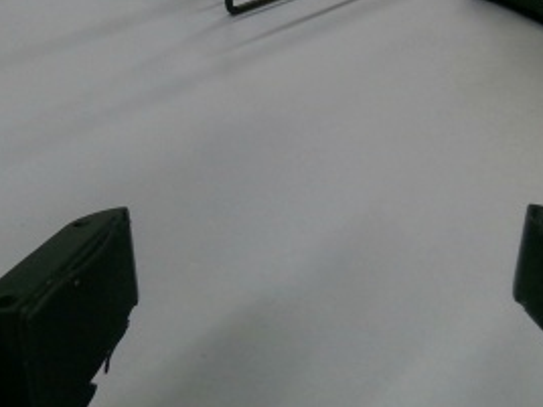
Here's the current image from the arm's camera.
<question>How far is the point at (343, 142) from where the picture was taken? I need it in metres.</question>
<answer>The point at (343, 142) sits about 0.191 metres away.</answer>
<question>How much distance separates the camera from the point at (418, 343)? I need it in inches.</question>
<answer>I'd say 5.5 inches.</answer>
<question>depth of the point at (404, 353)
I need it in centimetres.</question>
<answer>Estimated at 13.8 centimetres.</answer>
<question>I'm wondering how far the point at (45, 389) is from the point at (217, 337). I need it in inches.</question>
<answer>Looks like 3.0 inches.</answer>
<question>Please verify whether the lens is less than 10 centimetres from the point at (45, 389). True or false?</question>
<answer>true</answer>
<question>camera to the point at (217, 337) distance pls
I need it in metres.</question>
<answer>It's 0.138 metres away.</answer>
